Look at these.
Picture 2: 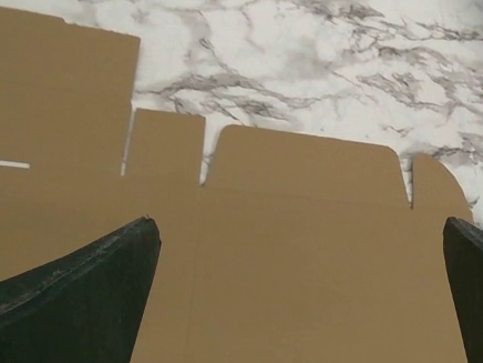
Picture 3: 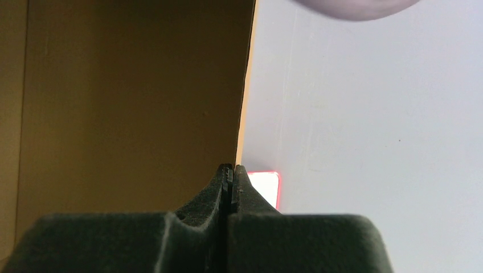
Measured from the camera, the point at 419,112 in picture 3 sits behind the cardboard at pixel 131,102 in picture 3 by 329 millimetres.
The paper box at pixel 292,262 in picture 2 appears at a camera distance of 368 millimetres.
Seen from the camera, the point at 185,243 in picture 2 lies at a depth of 362 millimetres.
